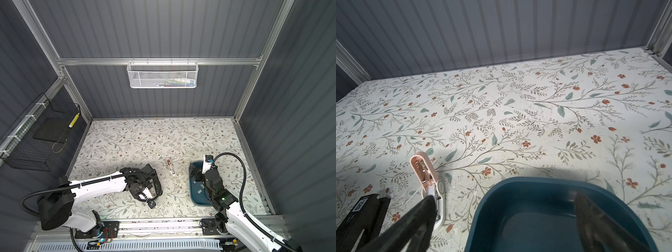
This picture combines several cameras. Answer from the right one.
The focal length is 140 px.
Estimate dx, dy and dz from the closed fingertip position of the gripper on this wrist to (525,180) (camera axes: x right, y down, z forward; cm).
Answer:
(2.6, 1.3, 7.6)

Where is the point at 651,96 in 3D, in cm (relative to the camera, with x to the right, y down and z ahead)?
(31.4, -5.9, 29.5)

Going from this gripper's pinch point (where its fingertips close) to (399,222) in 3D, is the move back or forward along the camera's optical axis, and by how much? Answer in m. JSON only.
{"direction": "back", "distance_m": 0.023}

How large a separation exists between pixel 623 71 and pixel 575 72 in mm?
114

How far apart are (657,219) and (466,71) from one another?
0.57m

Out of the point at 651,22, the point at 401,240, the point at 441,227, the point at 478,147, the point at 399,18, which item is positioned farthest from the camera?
the point at 399,18

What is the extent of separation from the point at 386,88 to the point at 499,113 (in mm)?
531

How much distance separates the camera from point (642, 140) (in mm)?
241

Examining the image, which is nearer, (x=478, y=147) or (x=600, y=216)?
(x=600, y=216)

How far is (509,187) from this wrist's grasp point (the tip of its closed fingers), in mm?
87

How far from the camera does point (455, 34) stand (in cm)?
51.2

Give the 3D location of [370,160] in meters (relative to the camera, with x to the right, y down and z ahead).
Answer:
(-0.311, 0.076, 0.336)

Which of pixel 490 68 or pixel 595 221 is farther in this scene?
pixel 490 68

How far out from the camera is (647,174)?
0.21 meters

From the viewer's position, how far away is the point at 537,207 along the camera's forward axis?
201 millimetres

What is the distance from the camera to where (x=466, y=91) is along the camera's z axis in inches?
17.63

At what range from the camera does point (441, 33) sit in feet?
1.70

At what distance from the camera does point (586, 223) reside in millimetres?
82

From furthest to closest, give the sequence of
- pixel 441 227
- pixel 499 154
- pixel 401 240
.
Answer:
1. pixel 499 154
2. pixel 441 227
3. pixel 401 240

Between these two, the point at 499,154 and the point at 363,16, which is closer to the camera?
the point at 499,154

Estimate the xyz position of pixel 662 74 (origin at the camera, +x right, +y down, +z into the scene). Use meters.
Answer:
(0.377, -0.115, 0.329)

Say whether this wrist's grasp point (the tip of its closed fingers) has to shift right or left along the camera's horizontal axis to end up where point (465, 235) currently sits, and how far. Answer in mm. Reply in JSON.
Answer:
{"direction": "left", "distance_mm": 55}

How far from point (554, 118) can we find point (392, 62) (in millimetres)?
738

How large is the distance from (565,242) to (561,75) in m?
0.37

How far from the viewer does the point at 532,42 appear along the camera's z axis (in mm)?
494

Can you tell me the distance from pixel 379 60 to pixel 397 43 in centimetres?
15.1

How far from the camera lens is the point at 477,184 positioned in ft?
0.82
